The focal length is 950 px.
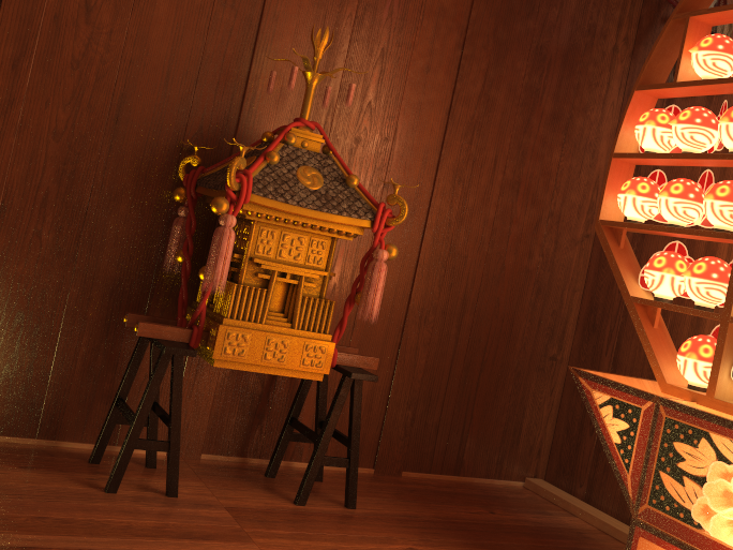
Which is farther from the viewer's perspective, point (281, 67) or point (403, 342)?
point (403, 342)

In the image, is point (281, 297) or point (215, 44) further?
point (215, 44)

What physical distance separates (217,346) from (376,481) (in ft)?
3.35

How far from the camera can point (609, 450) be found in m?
2.62

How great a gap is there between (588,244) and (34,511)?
7.99 ft

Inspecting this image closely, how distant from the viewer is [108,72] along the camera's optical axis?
3.09 metres

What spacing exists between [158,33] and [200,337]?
104cm

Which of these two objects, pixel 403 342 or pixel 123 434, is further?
pixel 403 342

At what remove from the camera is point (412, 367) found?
3.68 metres

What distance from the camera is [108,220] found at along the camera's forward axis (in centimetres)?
315

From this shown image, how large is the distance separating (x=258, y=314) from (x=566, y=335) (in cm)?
161

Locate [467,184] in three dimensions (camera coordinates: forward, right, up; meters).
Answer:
(3.70, 0.40, 0.35)

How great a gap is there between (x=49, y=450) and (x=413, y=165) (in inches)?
63.3

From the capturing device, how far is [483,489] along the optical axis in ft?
12.4

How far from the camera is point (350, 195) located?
2.96 meters

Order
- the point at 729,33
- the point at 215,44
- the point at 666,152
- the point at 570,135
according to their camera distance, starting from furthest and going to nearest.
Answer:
the point at 570,135, the point at 729,33, the point at 215,44, the point at 666,152

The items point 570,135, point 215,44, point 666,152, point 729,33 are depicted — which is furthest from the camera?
point 570,135

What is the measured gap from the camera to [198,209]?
3268 millimetres

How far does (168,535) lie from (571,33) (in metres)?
2.51

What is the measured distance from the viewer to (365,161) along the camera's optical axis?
3510mm

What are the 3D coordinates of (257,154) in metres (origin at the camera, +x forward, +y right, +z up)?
(3.01, -0.34, 0.38)

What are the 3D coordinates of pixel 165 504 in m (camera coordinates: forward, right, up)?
(2.79, -0.58, -0.66)

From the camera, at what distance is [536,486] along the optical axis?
3.89m
